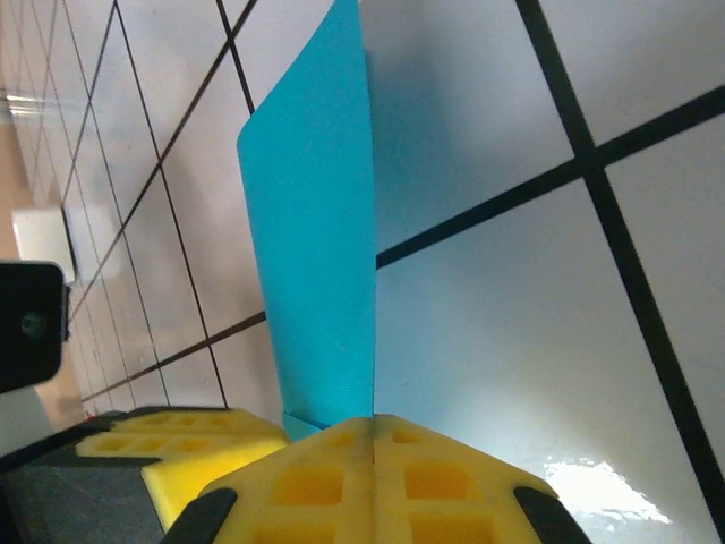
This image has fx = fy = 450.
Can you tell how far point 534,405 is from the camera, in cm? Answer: 9.7 centimetres from the camera.
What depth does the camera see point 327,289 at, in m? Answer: Approximately 0.133 metres.
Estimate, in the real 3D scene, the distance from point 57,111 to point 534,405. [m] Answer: Around 0.489 metres, point to point.
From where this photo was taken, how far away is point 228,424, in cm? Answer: Point 228,424 sits about 14.5 centimetres away.
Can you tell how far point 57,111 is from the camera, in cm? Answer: About 41.5 centimetres.
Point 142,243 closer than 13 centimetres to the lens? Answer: No
